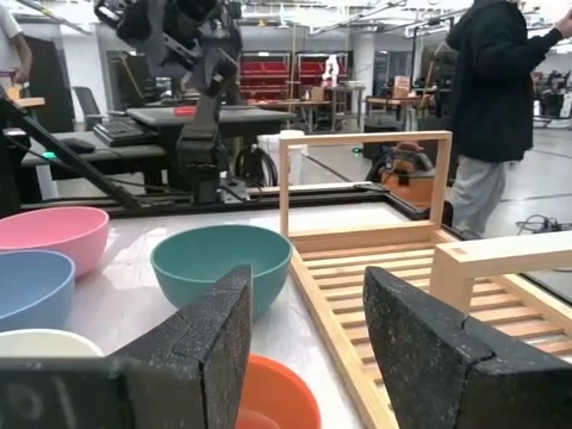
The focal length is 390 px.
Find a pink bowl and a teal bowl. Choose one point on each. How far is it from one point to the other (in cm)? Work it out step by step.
Pink bowl: pixel (56, 222), depth ≈ 53.7 cm
Teal bowl: pixel (199, 254), depth ≈ 47.0 cm
Gap in the image plane ≈ 21.7 cm
Depth gap = 53.7 − 47.0 = 6.7 cm
Total distance = √(gap in the image plane² + depth gap²) = √(21.7² + 6.7²) = 22.7 cm
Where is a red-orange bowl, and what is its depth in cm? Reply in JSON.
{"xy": [278, 403], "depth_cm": 26.6}
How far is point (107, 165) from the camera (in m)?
1.029
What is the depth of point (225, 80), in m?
0.524
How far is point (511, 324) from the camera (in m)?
0.391
